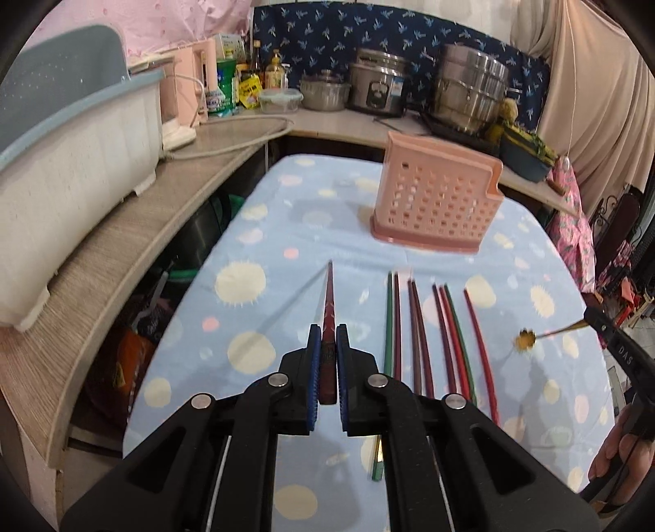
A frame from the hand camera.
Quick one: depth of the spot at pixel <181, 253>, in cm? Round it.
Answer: ~49 cm
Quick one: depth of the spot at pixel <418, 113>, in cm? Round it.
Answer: ~100 cm
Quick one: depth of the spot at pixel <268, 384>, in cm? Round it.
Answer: ~7 cm
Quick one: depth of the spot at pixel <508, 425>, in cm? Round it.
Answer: ~18 cm
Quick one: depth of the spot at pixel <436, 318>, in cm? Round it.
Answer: ~27 cm
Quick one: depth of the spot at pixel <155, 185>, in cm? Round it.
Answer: ~31 cm
